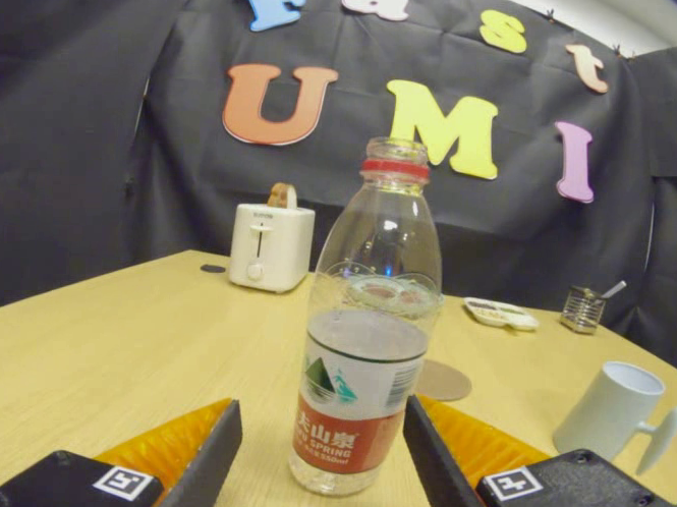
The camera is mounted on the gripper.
For the bottle to get to the white toaster, it must be dragged across the image to the left.
the depth move for the bottle to reach the white toaster, relative to the camera, is farther
